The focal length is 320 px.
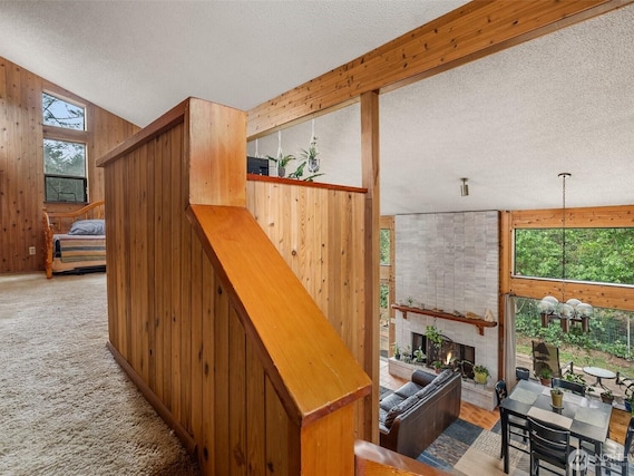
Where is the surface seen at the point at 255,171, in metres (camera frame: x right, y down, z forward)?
(-0.49, -0.53, 2.55)

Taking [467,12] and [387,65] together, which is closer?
[467,12]

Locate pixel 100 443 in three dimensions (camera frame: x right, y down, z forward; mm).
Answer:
(-673, 638, 1000)

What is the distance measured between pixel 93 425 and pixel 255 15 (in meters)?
2.83

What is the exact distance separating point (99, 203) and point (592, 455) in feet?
24.6

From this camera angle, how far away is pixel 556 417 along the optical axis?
13.7ft

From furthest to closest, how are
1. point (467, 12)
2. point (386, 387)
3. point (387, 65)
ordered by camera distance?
point (386, 387) > point (387, 65) > point (467, 12)

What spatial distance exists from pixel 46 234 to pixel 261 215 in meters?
3.82

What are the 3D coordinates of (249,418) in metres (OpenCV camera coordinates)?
(-0.15, 0.41, 0.73)

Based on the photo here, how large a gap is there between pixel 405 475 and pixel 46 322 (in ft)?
8.16

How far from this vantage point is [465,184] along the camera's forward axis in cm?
466

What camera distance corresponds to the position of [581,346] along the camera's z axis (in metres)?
6.13

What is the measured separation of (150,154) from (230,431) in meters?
0.99

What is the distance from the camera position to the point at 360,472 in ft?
2.20

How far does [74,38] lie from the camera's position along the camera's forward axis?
352cm

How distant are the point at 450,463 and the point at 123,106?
7241 millimetres

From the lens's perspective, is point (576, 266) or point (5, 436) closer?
point (5, 436)

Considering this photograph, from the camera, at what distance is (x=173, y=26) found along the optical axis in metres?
2.93

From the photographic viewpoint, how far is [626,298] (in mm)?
5248

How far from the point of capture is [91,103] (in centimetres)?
552

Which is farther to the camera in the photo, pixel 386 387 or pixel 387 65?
pixel 386 387

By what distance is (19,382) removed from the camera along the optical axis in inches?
52.9

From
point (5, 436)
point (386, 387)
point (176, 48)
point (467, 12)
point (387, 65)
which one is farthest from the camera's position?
point (386, 387)
